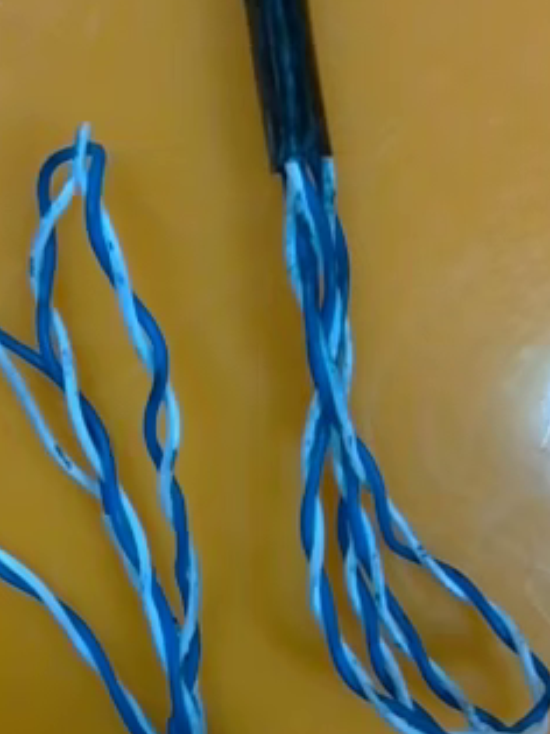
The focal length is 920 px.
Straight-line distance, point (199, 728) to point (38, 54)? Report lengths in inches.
2.6in.
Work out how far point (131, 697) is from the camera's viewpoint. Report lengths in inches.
3.6in.
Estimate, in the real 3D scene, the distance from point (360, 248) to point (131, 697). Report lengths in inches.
2.0in.
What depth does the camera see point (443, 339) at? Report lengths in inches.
3.7in.
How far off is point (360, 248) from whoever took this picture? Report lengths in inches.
3.6in.
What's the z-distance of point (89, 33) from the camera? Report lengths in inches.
3.3in.
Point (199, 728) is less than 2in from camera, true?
No.
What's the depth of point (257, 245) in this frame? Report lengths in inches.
3.5in.
